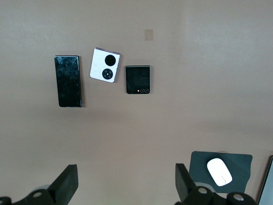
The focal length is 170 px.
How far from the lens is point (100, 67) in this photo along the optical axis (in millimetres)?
481

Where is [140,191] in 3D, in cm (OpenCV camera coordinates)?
(0.8, 32.0, 60.1)

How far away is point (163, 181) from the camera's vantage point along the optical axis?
586mm

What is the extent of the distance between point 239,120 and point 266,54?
204 millimetres

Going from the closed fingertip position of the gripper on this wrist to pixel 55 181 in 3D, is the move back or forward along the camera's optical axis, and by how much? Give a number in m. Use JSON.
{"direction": "back", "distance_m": 0.045}

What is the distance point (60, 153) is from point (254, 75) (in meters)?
0.67

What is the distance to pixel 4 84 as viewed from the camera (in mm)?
516

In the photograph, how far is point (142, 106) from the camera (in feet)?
1.70

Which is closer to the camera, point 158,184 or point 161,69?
point 161,69

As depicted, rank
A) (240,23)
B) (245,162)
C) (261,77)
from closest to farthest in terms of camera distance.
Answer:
(240,23) < (261,77) < (245,162)

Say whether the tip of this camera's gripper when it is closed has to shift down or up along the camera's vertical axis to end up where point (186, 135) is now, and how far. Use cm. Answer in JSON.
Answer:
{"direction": "down", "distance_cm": 3.9}

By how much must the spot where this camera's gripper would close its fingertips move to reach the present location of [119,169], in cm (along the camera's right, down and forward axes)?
(-5.2, 16.6, 41.5)

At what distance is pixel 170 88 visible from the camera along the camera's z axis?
0.50 m

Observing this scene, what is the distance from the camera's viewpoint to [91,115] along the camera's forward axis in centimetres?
53.3

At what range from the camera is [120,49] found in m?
0.48

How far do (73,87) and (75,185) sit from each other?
0.41 metres

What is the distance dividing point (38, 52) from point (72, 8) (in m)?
0.16

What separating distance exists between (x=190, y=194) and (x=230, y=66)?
47.4cm

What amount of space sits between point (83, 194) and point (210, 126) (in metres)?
0.52

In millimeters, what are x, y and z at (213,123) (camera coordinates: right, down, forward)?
(241, 60, 524)

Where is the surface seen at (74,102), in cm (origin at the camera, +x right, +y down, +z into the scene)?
(-19.8, -0.6, 51.5)

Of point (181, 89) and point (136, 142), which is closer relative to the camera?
point (181, 89)

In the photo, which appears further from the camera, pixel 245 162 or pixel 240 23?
pixel 245 162

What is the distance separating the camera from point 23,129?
1.812 feet

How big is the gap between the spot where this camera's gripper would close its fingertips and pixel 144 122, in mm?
369

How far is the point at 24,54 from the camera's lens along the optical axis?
492 mm

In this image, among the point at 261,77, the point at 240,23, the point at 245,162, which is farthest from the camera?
the point at 245,162
